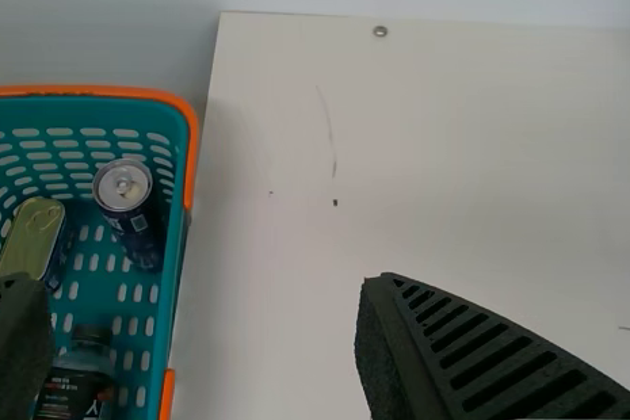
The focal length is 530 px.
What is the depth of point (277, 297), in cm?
43.9
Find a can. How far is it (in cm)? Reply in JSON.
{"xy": [123, 197], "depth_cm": 47.0}
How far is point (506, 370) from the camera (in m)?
0.084
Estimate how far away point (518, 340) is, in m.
0.090
